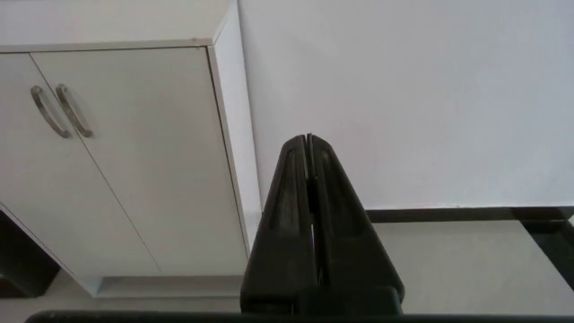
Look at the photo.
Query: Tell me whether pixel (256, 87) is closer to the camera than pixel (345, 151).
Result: Yes
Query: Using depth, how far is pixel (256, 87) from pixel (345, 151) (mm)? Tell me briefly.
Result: About 363 mm apart.
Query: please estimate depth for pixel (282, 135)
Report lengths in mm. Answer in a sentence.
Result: Its depth is about 890 mm.
